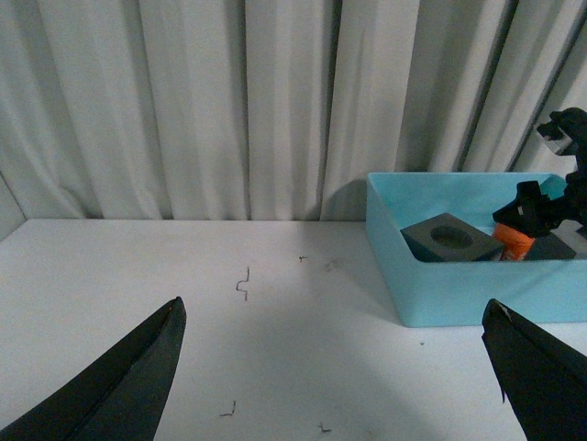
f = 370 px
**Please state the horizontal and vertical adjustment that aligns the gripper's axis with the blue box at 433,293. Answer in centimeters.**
right 14.5 cm, down 19.4 cm

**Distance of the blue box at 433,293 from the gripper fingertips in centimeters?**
33.5 cm

